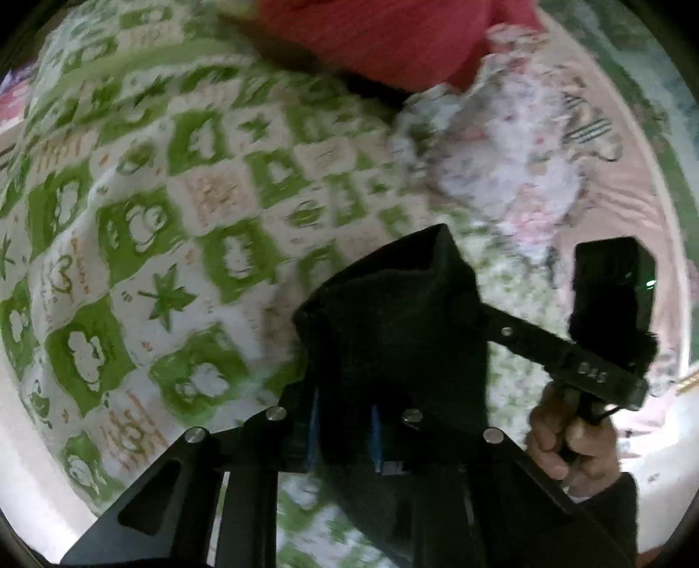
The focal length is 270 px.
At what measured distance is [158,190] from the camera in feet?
0.346

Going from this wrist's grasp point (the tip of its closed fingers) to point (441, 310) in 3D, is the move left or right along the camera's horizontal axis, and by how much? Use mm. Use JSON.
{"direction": "right", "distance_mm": 53}

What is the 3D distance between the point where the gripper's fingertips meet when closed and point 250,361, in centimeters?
4.6

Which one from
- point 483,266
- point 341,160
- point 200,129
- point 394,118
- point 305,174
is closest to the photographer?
point 200,129

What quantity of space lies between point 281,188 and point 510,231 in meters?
0.354

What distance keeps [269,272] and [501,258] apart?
1.214 ft

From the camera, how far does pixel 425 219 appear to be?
0.861ft

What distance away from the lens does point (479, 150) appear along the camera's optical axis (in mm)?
254

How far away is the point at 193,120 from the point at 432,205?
0.252 meters

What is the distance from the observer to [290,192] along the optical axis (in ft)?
0.536

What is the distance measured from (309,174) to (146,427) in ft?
0.596

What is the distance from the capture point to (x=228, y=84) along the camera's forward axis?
133 millimetres

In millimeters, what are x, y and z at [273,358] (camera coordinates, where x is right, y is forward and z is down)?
(-36, 131, 33)

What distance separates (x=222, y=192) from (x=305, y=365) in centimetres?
10.6

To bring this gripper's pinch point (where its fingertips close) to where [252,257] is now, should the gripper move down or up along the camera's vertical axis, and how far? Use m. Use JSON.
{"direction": "up", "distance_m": 0.054}

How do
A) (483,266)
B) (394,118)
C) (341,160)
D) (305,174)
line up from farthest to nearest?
1. (483,266)
2. (394,118)
3. (341,160)
4. (305,174)

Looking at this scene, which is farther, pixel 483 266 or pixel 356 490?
pixel 483 266

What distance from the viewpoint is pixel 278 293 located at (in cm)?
14.1

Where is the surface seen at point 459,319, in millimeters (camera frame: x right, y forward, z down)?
(65, 141, 15)

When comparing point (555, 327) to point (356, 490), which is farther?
point (555, 327)

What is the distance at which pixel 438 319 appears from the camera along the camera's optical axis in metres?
0.137

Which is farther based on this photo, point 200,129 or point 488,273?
point 488,273

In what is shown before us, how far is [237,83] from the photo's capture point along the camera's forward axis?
0.138 metres

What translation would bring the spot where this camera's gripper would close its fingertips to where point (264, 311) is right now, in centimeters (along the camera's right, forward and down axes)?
(-4.1, 0.3, -2.6)

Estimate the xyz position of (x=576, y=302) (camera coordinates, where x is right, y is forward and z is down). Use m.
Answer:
(0.201, 0.169, 0.008)

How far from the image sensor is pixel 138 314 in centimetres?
9.3

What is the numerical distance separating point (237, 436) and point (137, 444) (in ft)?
0.198
